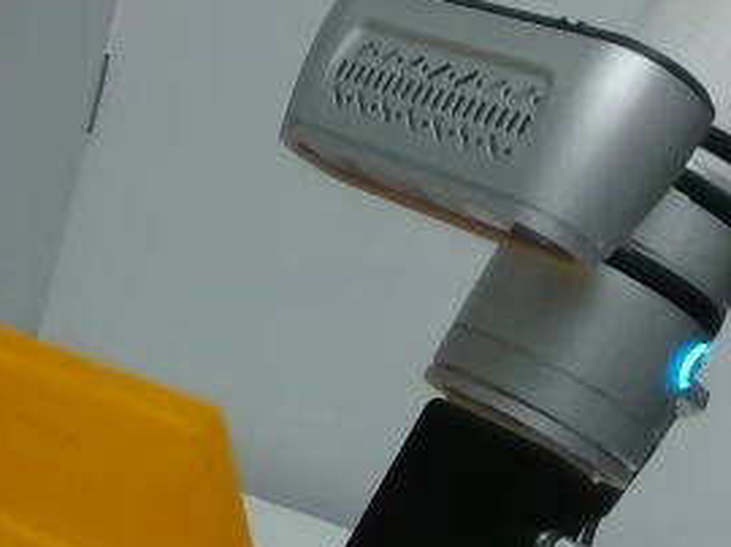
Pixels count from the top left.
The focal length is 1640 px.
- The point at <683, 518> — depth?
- 84.9 centimetres
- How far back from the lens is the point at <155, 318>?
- 89.6 centimetres
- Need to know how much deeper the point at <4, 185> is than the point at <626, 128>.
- 45.6 centimetres
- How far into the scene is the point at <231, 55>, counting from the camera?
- 87.8 centimetres
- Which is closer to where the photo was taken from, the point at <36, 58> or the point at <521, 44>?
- the point at <521, 44>
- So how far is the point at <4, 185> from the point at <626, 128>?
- 51.3 centimetres
